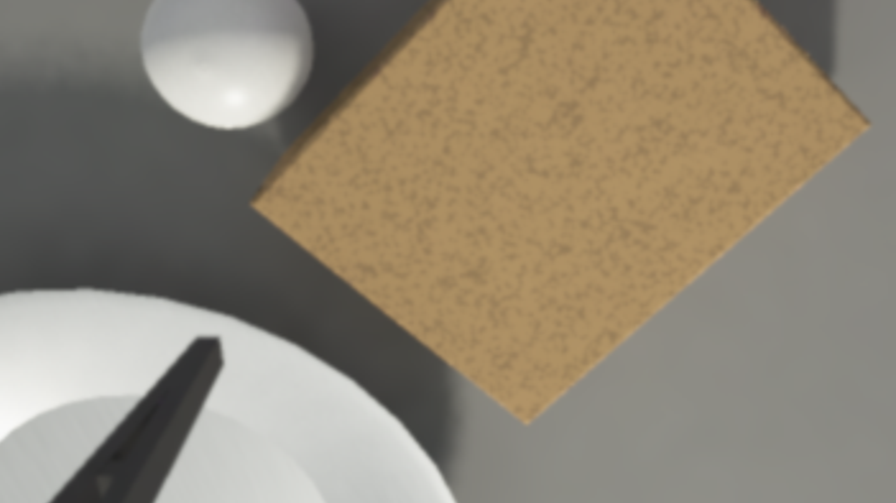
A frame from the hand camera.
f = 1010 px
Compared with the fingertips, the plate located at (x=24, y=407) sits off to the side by 114 mm left.
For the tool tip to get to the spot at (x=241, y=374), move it 66 mm left, 33 mm down and 44 mm forward.
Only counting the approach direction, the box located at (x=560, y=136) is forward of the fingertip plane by 34 mm.
